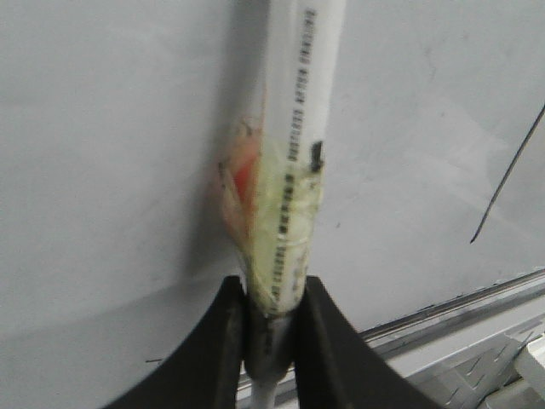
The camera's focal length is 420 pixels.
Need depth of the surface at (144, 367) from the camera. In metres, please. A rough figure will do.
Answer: 0.14 metres.
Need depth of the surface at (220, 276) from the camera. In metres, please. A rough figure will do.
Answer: 0.13 metres.
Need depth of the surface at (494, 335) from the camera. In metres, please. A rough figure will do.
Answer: 0.31 metres.
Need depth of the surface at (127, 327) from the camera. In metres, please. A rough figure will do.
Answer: 0.13 metres.
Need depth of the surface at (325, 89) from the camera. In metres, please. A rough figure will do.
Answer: 0.08 metres.
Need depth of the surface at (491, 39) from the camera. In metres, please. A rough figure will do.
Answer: 0.14 metres.
